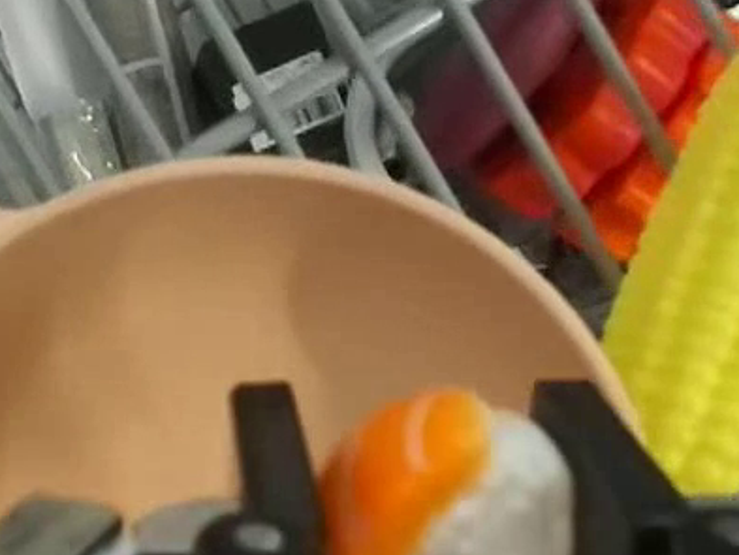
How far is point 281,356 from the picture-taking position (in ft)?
0.731

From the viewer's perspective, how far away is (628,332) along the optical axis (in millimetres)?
235

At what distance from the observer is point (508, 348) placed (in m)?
0.203

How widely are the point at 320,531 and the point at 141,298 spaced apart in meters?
0.081

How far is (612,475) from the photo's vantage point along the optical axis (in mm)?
148

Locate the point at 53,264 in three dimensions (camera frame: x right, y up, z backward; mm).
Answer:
(-44, 2, -188)

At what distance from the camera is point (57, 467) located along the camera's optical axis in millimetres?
217

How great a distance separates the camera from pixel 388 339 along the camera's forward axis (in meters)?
0.217

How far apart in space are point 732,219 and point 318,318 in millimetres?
69

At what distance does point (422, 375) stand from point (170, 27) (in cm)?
58.0

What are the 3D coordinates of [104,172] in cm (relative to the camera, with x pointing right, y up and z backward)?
(-15.3, 6.1, -78.2)

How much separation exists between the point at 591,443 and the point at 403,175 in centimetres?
57.5

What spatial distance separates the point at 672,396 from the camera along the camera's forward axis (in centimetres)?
22.6

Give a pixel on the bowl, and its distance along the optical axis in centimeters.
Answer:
[40, 412], 21.0 centimeters

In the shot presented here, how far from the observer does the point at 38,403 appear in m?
0.209
